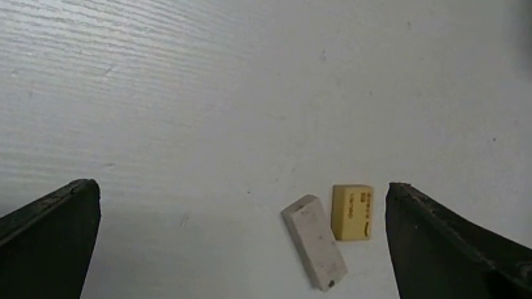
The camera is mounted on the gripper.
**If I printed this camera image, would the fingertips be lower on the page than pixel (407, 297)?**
no

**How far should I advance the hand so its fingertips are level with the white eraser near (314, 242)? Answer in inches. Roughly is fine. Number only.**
2

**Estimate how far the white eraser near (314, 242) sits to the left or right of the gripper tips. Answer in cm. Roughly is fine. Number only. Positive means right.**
4

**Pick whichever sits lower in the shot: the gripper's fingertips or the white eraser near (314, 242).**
the white eraser near (314, 242)

